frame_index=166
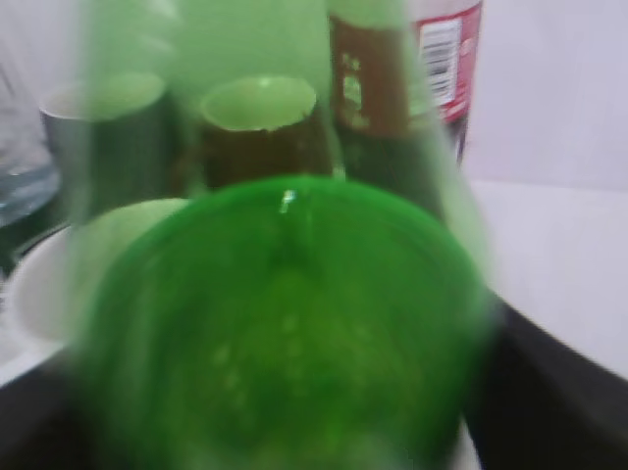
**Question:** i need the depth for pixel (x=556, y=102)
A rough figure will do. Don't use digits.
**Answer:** Thirty-five centimetres.

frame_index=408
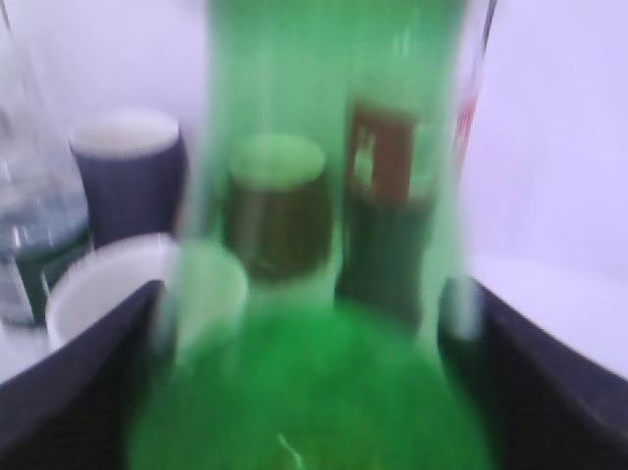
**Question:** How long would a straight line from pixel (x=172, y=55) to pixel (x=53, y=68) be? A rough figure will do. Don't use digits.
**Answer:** Fourteen centimetres.

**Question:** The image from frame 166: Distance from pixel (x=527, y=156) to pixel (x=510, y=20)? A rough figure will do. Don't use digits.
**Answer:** Ten centimetres.

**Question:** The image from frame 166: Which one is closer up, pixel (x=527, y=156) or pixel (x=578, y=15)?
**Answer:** Pixel (x=578, y=15).

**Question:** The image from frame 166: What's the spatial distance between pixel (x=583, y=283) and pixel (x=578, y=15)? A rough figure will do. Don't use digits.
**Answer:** Seventeen centimetres.

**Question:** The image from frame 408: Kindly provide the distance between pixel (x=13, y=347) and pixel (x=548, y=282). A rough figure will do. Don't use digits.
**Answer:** Forty-five centimetres.

